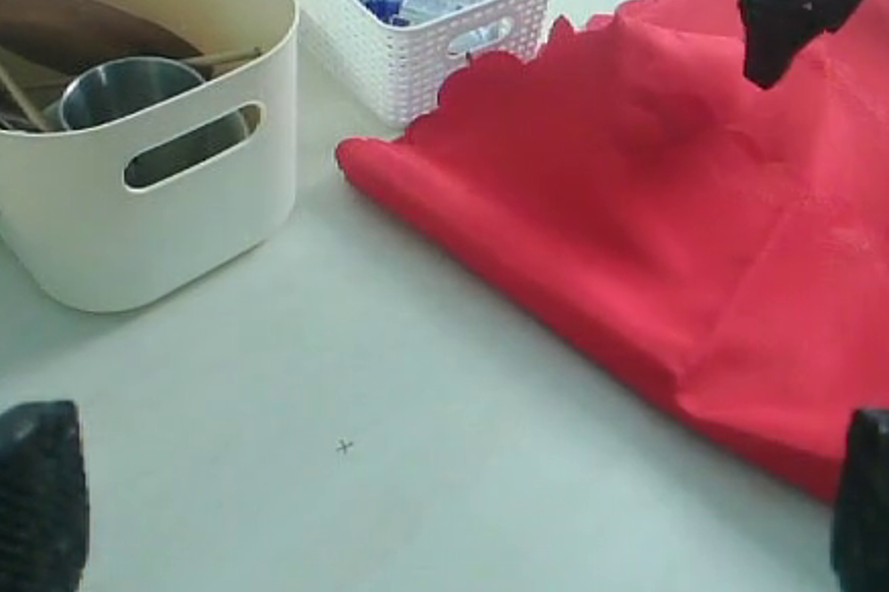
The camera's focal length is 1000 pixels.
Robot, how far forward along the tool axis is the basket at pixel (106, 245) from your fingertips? ~14.2 inches
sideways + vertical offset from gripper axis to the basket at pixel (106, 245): 7.0 inches left, then 4.8 inches down
